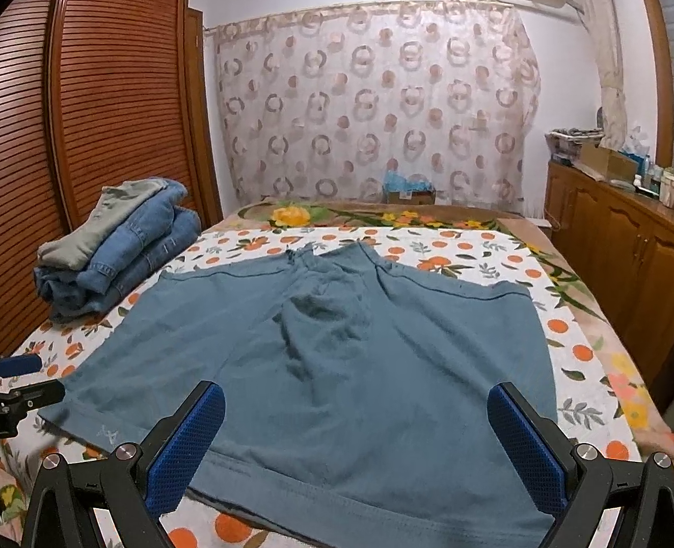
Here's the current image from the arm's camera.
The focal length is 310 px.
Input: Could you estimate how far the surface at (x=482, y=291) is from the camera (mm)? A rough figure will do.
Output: 240
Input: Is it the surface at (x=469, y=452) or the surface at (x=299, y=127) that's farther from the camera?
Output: surface at (x=299, y=127)
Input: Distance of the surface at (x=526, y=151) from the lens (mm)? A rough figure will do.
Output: 1778
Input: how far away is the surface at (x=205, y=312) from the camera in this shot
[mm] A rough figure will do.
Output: 245
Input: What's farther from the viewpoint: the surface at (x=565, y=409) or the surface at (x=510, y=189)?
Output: surface at (x=510, y=189)
